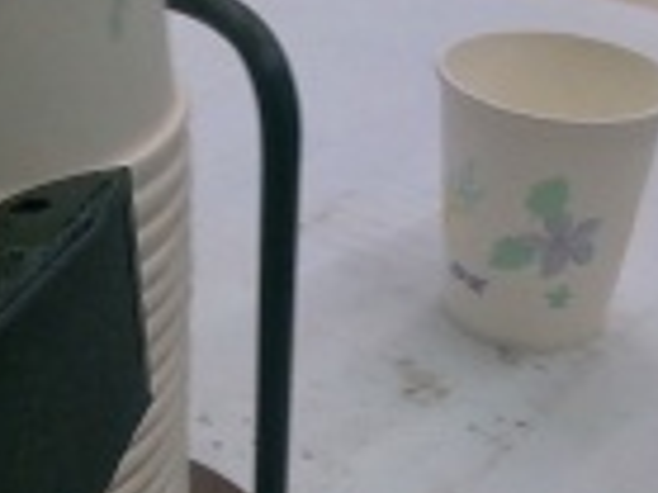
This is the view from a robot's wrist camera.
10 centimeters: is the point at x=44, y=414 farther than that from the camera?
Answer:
no
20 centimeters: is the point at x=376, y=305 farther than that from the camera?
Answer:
yes
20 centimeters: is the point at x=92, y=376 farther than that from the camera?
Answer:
no
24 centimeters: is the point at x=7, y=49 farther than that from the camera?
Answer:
no
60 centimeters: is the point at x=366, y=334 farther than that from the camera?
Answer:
no
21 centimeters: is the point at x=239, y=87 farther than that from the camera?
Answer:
yes
